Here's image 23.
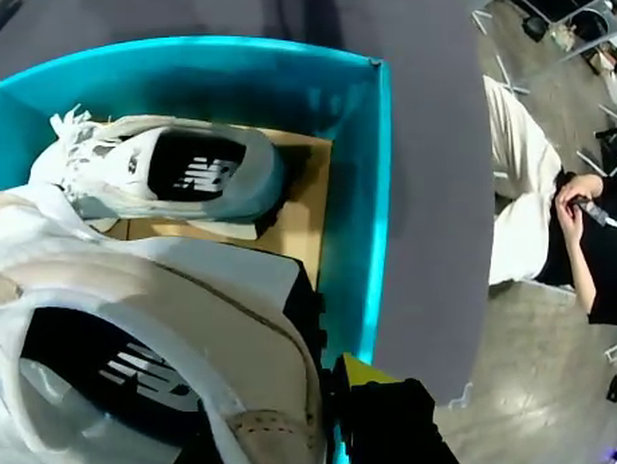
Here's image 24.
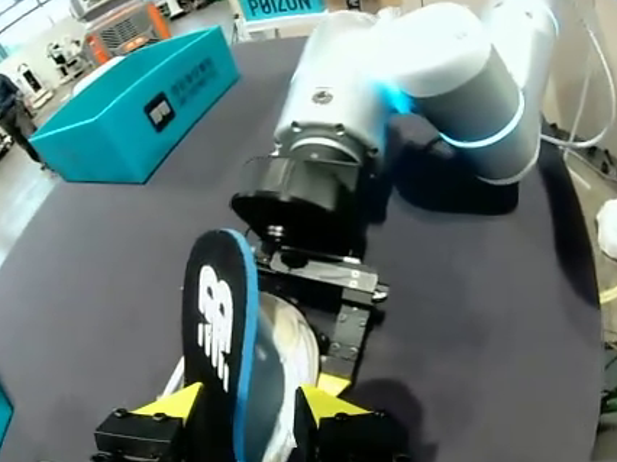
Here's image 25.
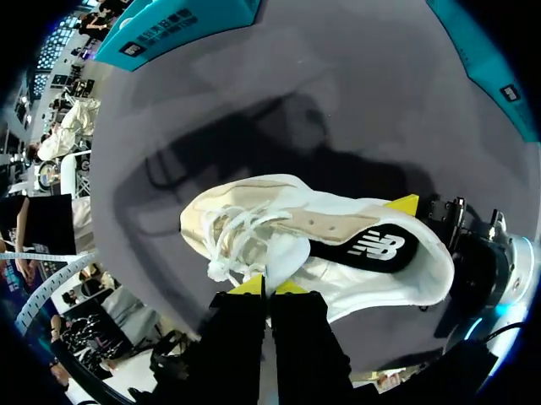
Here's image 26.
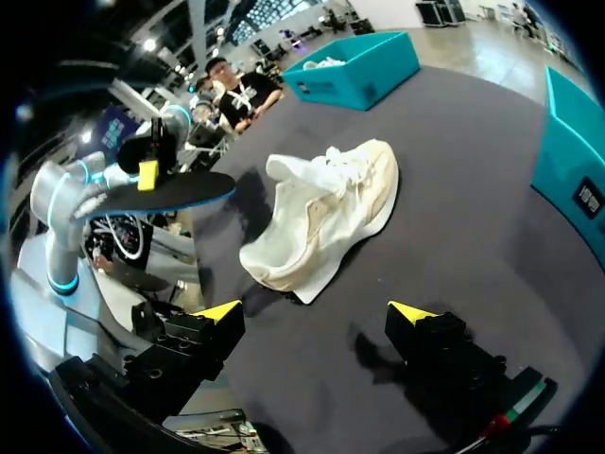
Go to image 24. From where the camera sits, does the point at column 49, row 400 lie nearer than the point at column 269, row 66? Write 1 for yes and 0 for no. 1
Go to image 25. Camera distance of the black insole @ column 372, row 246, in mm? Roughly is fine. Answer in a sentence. The camera sees the black insole @ column 372, row 246 at a depth of 158mm.
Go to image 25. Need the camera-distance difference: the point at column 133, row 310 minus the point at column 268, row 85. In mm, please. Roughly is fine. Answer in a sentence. Taking the point at column 268, row 85 as the reference, the point at column 133, row 310 is farther away by 760mm.
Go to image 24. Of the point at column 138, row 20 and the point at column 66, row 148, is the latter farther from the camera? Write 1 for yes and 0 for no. 0
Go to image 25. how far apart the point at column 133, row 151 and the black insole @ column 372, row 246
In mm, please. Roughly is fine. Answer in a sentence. The point at column 133, row 151 and the black insole @ column 372, row 246 sit about 435mm from each other.
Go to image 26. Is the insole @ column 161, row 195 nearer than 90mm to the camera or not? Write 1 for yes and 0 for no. 0
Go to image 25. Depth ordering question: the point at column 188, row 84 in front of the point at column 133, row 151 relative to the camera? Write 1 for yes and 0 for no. 1
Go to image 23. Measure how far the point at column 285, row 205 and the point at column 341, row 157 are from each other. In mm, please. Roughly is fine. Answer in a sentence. The direct distance between the point at column 285, row 205 and the point at column 341, row 157 works out to 75mm.
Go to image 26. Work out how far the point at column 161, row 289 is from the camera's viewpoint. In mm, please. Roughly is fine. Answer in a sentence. The estimated depth of the point at column 161, row 289 from the camera is 2108mm.
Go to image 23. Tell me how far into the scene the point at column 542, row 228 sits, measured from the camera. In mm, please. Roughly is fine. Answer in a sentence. Along the camera's viewing axis, the point at column 542, row 228 is 581mm out.
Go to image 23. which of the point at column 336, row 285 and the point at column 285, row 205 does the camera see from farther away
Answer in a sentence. From the camera's viewpoint, the farther of the point at column 336, row 285 and the point at column 285, row 205 is the point at column 285, row 205.
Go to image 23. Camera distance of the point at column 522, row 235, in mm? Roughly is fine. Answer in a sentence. Measured from the camera, the point at column 522, row 235 is 586mm away.
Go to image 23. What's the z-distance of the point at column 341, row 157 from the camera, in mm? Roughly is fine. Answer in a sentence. Looking through the camera, the point at column 341, row 157 is about 252mm away.
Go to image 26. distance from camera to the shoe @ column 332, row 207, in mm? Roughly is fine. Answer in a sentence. The distance from the camera to the shoe @ column 332, row 207 comes out to 229mm.
